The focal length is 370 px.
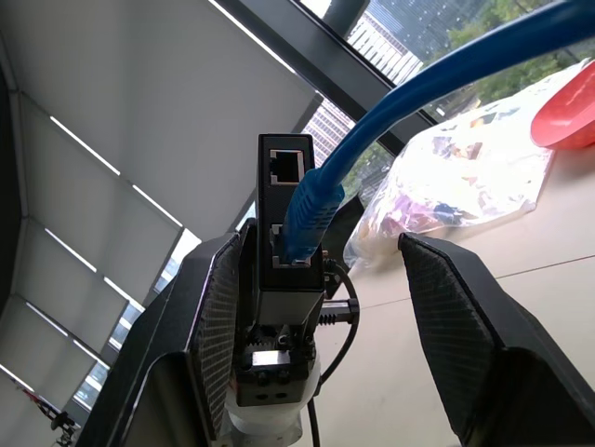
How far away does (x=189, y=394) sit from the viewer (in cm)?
6.1

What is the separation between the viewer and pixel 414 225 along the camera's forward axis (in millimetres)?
540

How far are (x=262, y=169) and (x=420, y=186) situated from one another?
1.604 ft

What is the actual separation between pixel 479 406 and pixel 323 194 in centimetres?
4.9

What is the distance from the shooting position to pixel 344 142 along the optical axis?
0.071 metres

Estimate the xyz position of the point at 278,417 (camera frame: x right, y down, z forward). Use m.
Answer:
(-0.009, 0.119, 0.222)

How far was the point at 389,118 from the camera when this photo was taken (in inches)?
2.54

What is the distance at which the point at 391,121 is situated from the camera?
0.065 metres

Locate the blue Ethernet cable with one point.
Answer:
(307, 209)

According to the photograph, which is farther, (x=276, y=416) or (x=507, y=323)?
(x=276, y=416)

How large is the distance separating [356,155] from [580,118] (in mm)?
488

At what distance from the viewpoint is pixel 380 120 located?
0.065 metres

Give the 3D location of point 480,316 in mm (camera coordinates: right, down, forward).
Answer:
(33, 16, 64)

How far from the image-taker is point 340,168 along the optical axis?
0.074 m

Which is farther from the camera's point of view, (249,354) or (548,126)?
(548,126)

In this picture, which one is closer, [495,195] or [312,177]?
[312,177]

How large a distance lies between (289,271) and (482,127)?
0.546 meters

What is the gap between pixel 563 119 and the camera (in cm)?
43.5
